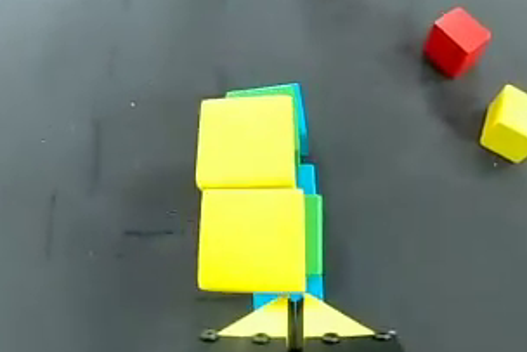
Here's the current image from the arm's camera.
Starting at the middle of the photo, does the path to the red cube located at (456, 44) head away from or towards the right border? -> Towards.
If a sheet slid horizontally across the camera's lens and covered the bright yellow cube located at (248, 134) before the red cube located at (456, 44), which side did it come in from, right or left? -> Left.
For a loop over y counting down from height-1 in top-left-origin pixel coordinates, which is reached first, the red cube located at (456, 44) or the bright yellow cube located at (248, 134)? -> The bright yellow cube.
